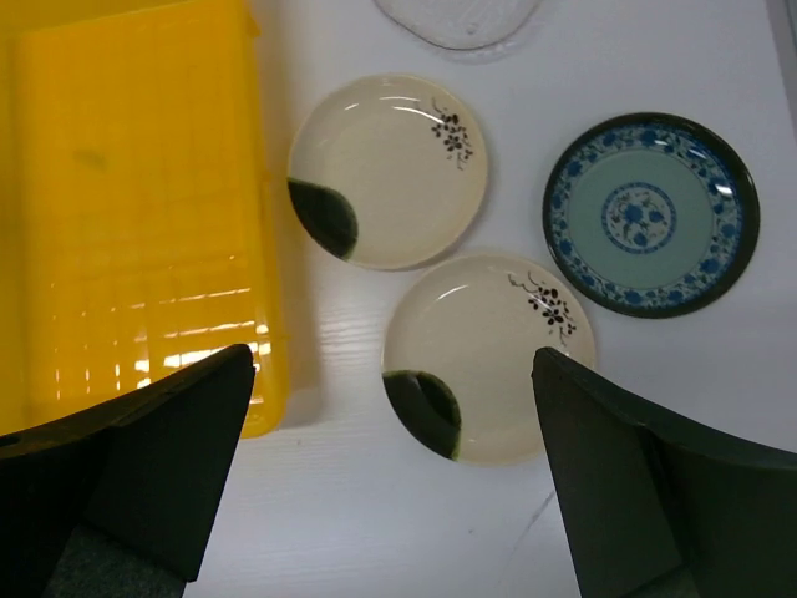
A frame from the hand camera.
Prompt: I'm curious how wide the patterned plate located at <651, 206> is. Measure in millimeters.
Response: I'd say 153 mm.

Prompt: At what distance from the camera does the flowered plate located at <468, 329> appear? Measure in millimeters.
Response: Depth: 364 mm.

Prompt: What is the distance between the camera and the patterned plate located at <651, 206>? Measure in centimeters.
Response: Approximately 36.1 cm.

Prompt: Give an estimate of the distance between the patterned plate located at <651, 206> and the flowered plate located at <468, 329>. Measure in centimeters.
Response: Straight line: 16.4 cm.

